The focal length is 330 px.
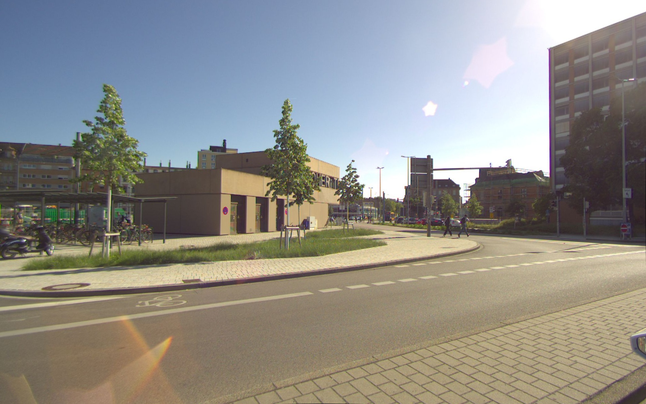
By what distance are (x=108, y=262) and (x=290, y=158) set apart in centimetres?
737

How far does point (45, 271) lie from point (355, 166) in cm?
2139

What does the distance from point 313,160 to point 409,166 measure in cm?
1310

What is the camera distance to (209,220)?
2348 centimetres

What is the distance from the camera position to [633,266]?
9.05 metres

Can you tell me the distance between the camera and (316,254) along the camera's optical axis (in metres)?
12.1

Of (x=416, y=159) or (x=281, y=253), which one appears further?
(x=416, y=159)

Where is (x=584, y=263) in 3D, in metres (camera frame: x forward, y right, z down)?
(9.60, 7.52, 1.64)

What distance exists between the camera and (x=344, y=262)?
9773mm

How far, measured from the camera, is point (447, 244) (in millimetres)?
15655

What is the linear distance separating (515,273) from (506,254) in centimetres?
448

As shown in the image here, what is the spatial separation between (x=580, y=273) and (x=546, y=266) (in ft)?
3.84

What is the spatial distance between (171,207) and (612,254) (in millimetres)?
25727

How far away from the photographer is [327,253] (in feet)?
40.1

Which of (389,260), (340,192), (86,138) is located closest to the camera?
(389,260)

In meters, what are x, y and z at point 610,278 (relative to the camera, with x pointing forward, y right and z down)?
(7.24, 6.24, 1.56)

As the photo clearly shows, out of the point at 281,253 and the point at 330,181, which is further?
the point at 330,181

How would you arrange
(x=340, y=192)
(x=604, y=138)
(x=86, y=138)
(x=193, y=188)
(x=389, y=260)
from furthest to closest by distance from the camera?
(x=604, y=138)
(x=340, y=192)
(x=193, y=188)
(x=86, y=138)
(x=389, y=260)

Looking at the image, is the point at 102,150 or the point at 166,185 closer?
the point at 102,150

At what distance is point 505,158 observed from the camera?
28773 mm

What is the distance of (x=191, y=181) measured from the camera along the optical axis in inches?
956

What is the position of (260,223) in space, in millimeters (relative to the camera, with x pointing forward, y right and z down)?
(28326, -5509, 1525)

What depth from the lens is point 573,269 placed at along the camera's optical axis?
8.63 meters
